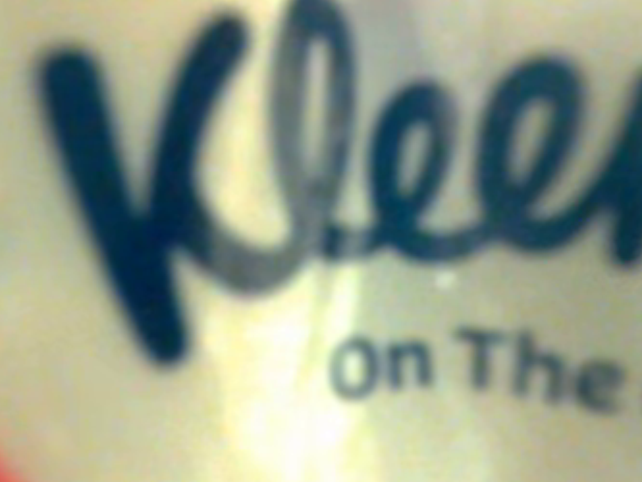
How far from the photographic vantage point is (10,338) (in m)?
0.101

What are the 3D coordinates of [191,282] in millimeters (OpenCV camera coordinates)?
(-22, 7, 107)

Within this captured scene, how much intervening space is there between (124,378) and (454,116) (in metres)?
0.073

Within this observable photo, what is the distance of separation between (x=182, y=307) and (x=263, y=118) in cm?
3.6

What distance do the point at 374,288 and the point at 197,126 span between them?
42mm

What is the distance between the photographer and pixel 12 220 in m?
0.102

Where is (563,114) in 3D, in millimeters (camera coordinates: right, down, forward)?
(42, -22, 114)

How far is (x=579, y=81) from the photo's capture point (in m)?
0.114

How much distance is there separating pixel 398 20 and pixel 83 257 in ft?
0.223

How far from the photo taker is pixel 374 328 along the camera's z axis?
11.2 cm

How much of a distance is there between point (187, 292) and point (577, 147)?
0.073 m

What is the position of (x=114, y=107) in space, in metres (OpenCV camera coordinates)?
(-0.035, -0.023, 0.106)

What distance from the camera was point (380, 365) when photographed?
111 mm

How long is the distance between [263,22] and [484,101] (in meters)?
0.041

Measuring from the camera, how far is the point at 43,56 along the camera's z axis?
0.103 metres

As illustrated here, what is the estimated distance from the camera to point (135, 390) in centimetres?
10.4

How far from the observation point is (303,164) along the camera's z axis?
11.1 cm

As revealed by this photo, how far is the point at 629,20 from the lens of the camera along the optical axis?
0.113 meters
